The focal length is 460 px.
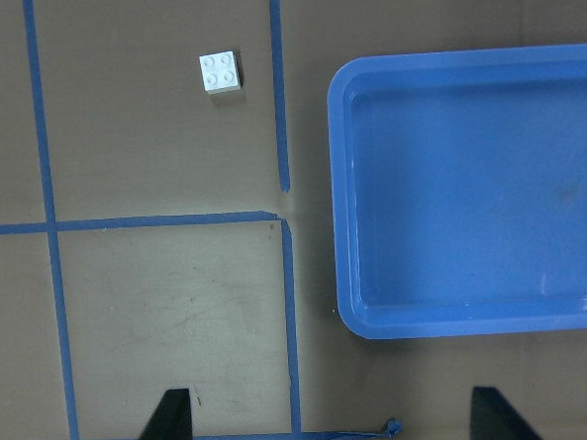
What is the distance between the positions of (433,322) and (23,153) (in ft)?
1.335

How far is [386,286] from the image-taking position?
42.4 centimetres

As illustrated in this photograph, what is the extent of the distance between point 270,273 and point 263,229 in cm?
4.2

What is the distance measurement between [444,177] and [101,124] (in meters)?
0.318

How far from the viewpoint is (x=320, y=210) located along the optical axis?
1.394ft

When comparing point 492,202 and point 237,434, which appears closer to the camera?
point 492,202

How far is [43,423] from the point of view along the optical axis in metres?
0.459

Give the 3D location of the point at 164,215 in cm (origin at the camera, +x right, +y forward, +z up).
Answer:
(-12.2, 43.5, 0.5)

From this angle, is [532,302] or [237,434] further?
[237,434]

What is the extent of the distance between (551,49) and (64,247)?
467 mm

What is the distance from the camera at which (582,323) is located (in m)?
0.396

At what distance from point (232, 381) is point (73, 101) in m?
0.305

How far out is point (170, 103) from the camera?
42.3cm

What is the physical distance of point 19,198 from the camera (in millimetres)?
436

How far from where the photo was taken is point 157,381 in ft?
1.485

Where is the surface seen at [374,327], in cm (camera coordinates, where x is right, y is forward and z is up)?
(7.1, 40.0, -9.5)

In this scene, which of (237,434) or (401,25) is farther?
(237,434)

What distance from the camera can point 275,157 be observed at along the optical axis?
1.385 ft

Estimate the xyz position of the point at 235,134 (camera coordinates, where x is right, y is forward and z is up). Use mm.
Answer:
(-54, 423, 78)

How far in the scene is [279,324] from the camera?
0.442 metres

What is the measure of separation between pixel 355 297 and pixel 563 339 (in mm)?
205
